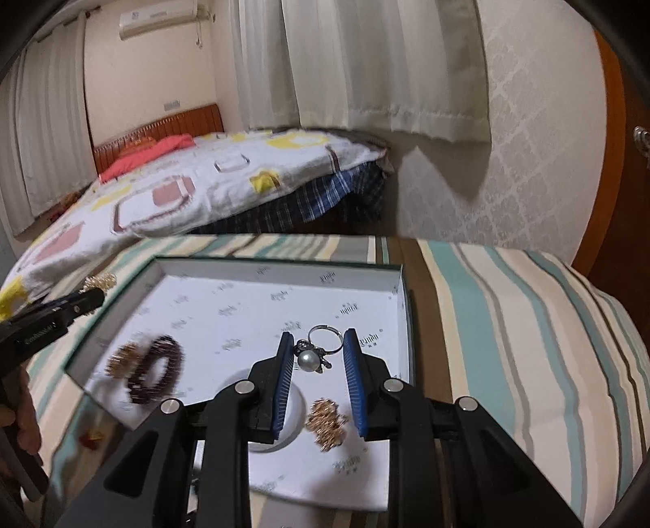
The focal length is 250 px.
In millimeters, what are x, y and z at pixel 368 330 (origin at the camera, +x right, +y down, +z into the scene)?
(47, 49, 224)

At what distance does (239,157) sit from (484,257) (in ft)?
2.530

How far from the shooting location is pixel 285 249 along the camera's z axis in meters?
0.374

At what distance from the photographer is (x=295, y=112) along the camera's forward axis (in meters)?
1.063

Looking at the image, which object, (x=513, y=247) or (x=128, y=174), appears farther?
(x=128, y=174)

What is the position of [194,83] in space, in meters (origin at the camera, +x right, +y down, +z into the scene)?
(-1.294, -2.049, 1.773)

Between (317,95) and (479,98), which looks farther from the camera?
(317,95)

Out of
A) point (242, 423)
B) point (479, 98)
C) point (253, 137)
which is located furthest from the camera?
point (253, 137)

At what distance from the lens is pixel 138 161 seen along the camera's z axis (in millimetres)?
1472

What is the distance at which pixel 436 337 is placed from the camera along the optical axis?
0.205 metres

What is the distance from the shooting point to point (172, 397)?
0.576ft

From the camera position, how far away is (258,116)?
119.1 cm

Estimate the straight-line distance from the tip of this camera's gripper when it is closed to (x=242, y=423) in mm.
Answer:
72

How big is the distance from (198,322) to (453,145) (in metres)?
0.783

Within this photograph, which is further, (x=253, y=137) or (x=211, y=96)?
(x=211, y=96)

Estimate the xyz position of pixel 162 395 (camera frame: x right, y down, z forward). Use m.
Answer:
(-0.139, 0.105, 0.174)

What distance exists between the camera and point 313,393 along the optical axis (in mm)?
180

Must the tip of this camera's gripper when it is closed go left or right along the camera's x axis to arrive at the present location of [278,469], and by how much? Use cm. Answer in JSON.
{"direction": "left", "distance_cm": 2.8}

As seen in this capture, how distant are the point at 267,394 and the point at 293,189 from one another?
0.696 m

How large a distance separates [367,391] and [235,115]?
253.2cm

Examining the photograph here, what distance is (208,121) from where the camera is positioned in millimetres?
2050

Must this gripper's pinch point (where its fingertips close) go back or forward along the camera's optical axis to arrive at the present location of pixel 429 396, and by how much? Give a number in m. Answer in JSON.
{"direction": "forward", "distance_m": 0.035}

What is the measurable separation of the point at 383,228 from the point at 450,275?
2.611 feet

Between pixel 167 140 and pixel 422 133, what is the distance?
2.063 metres

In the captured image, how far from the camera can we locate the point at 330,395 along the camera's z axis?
0.177 metres

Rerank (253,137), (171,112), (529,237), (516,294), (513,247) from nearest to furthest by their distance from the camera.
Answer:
(516,294) < (529,237) < (513,247) < (253,137) < (171,112)

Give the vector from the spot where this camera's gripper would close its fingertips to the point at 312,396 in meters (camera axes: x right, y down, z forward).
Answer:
(-0.005, 0.055, 0.049)
